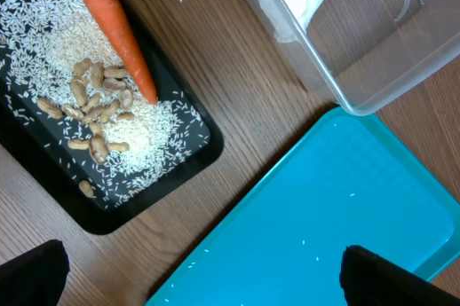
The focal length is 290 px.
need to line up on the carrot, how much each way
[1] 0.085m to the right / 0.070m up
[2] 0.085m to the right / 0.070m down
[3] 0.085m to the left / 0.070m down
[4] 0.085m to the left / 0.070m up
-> 4
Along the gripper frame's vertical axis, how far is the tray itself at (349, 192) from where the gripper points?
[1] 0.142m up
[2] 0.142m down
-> 2
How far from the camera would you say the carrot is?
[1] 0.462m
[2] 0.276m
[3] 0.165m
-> 2
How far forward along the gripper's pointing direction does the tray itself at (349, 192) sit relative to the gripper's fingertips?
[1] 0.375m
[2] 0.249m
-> 2
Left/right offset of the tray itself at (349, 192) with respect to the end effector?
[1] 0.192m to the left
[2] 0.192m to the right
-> 2
